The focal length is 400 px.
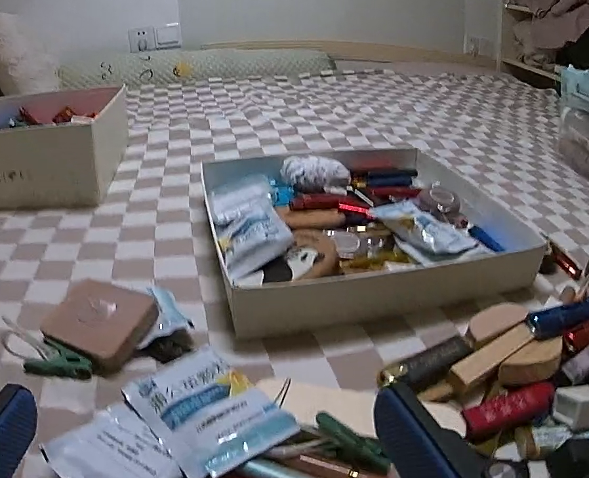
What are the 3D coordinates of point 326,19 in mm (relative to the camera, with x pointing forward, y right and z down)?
(1317, 156, -793)

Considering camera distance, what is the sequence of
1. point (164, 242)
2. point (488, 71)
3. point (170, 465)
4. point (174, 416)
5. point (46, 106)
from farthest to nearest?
point (488, 71) → point (46, 106) → point (164, 242) → point (174, 416) → point (170, 465)

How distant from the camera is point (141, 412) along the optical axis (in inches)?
7.86

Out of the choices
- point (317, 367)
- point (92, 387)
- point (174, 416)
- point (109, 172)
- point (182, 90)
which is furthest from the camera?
point (182, 90)

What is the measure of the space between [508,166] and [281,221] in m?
0.53

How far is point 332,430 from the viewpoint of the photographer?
196 millimetres

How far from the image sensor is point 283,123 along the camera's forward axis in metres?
0.77

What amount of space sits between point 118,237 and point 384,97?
2.779ft

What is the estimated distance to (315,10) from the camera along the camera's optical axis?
1289 millimetres

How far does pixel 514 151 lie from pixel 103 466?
85.6cm

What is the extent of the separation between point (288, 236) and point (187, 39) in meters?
1.15

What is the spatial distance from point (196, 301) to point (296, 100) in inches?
28.62

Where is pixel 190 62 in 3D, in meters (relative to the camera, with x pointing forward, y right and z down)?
(1.148, -0.298, -0.557)

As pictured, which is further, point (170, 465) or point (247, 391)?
point (247, 391)

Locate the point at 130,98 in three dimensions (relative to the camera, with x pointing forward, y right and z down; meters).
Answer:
(0.980, -0.423, -0.391)

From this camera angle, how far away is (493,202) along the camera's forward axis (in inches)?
16.62

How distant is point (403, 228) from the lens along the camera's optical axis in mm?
369

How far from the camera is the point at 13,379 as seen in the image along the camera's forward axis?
0.21 m

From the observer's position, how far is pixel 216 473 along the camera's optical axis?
0.545ft

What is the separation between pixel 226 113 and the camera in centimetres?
82.4

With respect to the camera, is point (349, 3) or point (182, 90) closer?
point (182, 90)

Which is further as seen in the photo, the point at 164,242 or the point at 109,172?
the point at 109,172

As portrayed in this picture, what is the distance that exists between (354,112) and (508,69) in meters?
1.25
